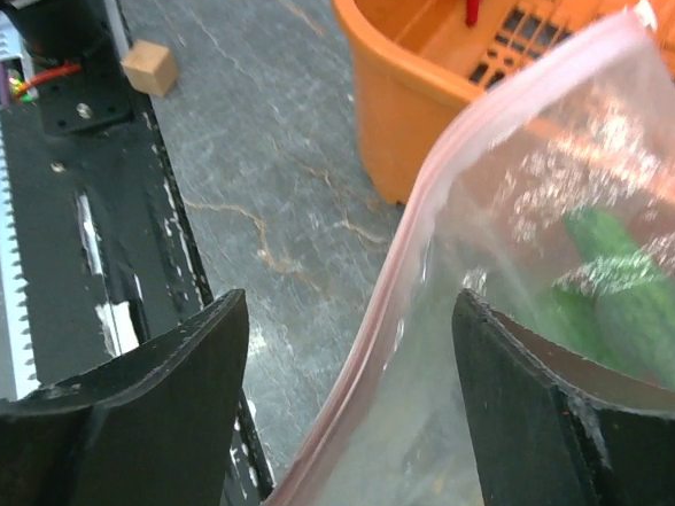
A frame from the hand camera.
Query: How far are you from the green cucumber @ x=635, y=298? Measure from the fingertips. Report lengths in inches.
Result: 5.0 in
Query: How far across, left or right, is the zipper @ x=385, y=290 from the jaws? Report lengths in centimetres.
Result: right by 1.0 cm
